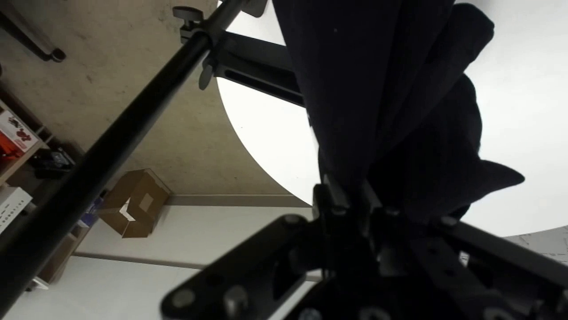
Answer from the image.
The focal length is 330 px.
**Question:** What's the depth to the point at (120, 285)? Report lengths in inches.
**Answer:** 96.4 inches

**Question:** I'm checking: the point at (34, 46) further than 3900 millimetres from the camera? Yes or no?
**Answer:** no

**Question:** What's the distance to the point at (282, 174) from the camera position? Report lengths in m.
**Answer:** 0.912 metres

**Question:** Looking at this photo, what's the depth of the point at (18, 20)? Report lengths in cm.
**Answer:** 162.5 centimetres

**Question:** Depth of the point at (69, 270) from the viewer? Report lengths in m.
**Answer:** 2.678 metres

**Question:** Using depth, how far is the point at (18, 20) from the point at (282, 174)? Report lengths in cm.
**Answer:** 166.6 centimetres

